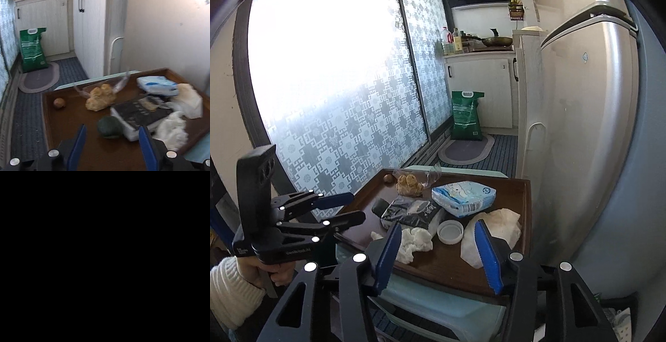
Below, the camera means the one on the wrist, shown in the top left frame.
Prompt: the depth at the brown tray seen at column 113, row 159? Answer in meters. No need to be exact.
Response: It's roughly 0.14 meters from the lens.

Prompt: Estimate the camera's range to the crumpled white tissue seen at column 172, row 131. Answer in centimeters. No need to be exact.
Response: That's 14 centimeters.

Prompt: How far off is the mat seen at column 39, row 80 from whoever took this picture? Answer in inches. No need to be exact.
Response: Its depth is about 43 inches.

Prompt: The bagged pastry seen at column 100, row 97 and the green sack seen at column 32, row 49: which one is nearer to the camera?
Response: The bagged pastry, I think.

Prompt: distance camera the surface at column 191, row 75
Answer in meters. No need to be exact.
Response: Estimated at 0.29 meters.

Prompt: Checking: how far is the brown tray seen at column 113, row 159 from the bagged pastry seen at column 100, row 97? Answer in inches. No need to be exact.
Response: It comes to 4 inches.

